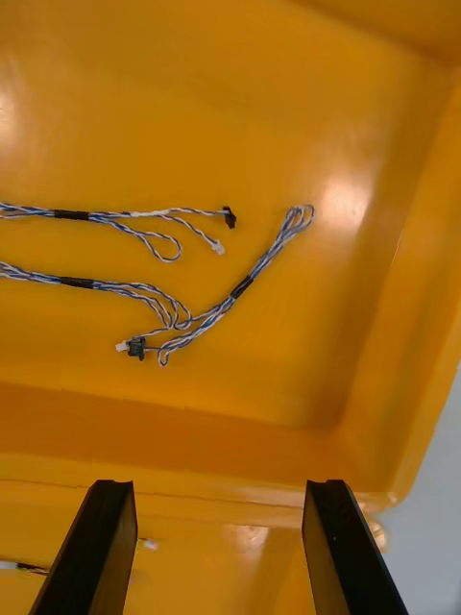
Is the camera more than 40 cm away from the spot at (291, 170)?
no
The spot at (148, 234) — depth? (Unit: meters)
0.235
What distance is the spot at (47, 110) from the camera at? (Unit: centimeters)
21.3
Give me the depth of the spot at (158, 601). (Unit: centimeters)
30.3
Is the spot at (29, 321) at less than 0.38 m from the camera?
yes
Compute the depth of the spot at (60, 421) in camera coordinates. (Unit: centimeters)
22.4
